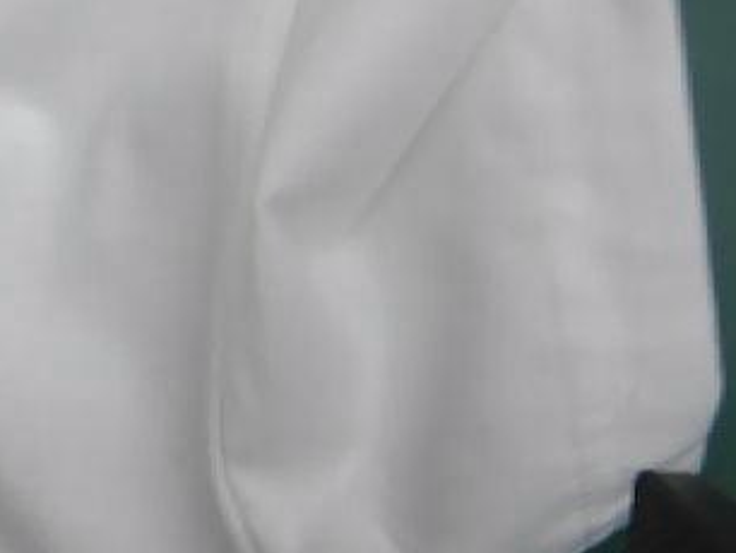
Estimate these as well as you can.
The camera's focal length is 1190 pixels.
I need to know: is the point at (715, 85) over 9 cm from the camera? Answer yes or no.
Yes
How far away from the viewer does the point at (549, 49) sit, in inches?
Maybe 8.3 in.
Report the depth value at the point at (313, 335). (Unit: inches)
8.4 in, roughly.
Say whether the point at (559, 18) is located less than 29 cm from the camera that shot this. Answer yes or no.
Yes
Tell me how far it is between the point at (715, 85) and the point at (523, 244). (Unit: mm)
Around 42 mm, point to point.
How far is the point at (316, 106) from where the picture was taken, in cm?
Somewhere near 21.5 cm.
